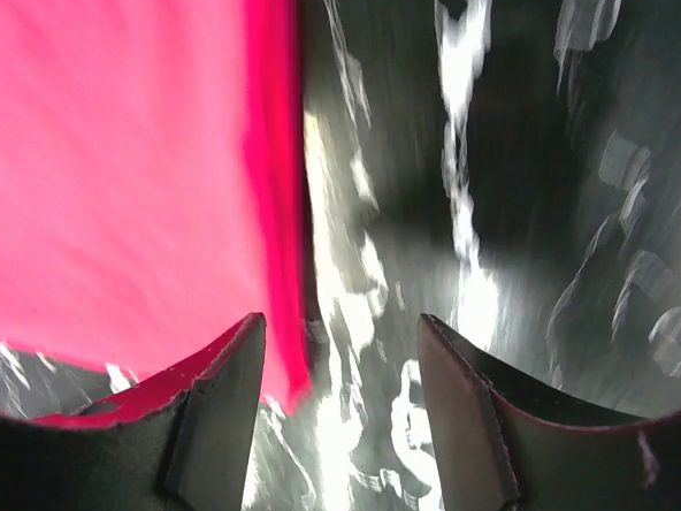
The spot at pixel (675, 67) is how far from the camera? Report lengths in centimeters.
Looks like 12.8 cm.

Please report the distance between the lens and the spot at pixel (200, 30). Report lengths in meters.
The depth is 0.159 m.

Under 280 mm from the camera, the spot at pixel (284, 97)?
yes

